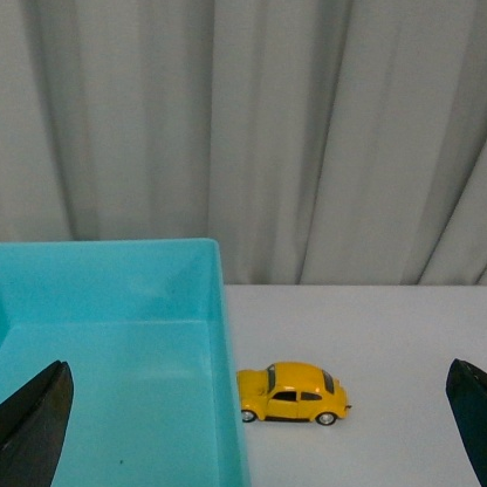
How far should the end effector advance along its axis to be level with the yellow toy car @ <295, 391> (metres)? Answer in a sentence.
The approach depth from the fingertips to the yellow toy car @ <295, 391> is about 0.208m.
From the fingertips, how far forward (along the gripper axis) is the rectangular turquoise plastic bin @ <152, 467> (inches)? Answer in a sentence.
Moving straight along its axis, the tool tip reaches the level of the rectangular turquoise plastic bin @ <152, 467> after 6.2in.
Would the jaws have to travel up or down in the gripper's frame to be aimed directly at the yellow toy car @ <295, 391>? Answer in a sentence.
To aim directly at the yellow toy car @ <295, 391>, the end effector must shift, in its own frame, down.
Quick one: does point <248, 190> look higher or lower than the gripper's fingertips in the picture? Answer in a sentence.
Point <248, 190> is higher in the picture.
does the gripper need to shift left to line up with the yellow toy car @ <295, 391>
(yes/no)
no
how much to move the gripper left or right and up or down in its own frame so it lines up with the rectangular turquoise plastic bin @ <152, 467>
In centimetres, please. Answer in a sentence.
The sideways and vertical offset from the gripper's axis to the rectangular turquoise plastic bin @ <152, 467> is 5.3cm left and 24.7cm down.
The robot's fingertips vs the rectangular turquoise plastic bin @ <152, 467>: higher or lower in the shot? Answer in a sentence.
The robot's fingertips are higher in the shot.
